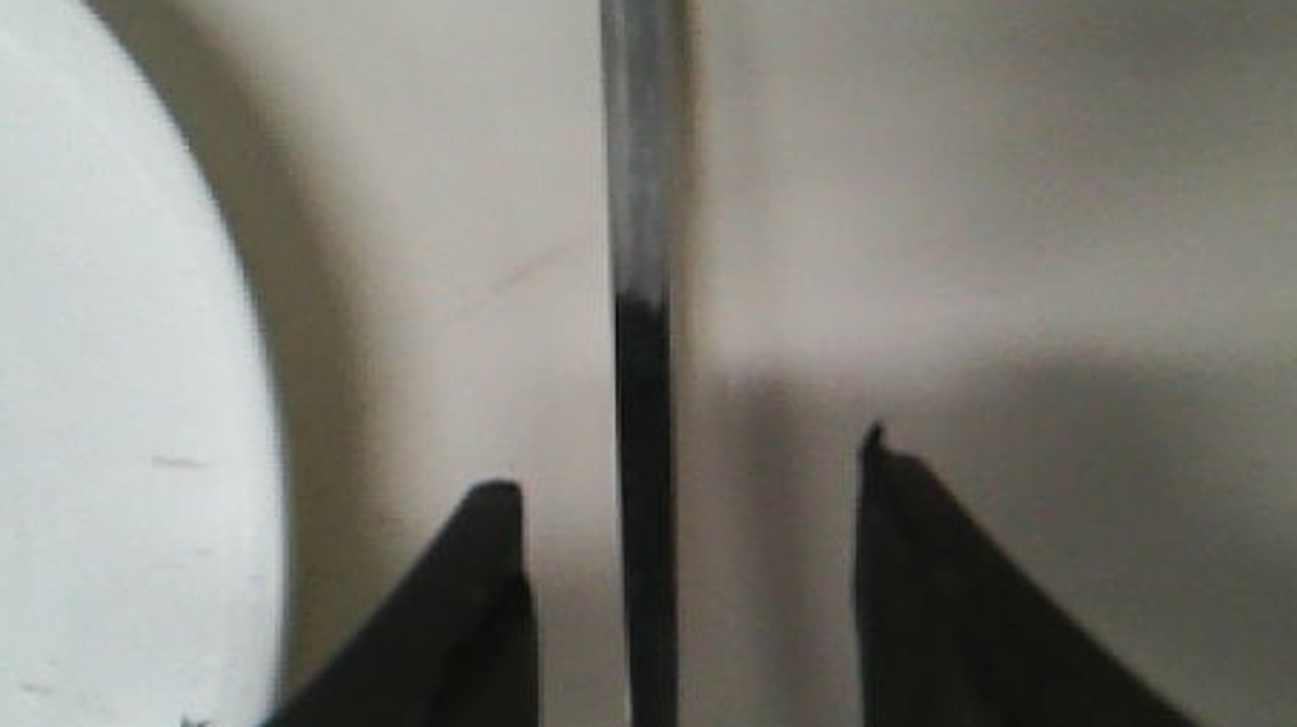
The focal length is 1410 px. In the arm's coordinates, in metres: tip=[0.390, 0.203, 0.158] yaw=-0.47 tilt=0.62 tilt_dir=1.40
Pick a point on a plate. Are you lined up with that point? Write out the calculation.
Plate: at (27, 479)
Going straight down, the gripper lands at: (779, 560)
Offset right in the image ≈ -0.090 m
Offset up in the image ≈ 0.011 m
Image right, in the arm's axes = (cos(yaw), sin(yaw)) = (cos(-0.47), sin(-0.47)) = (0.892, -0.453)
Image up, in the arm's axes = (-sin(yaw), cos(yaw)) = (0.453, 0.892)
Move = offset right × image right + offset up × image up = -0.090 × (0.892, -0.453) + 0.011 × (0.453, 0.892) = (-0.075, 0.051) m
Goal = tip + move = (0.390, 0.203) + (-0.075, 0.051) = (0.315, 0.254) m
Distance to move = √((-0.075)² + 0.051²) = 0.091 m
Lined up (within 0.02 m)? 0.091 ≥ 0.02, so no
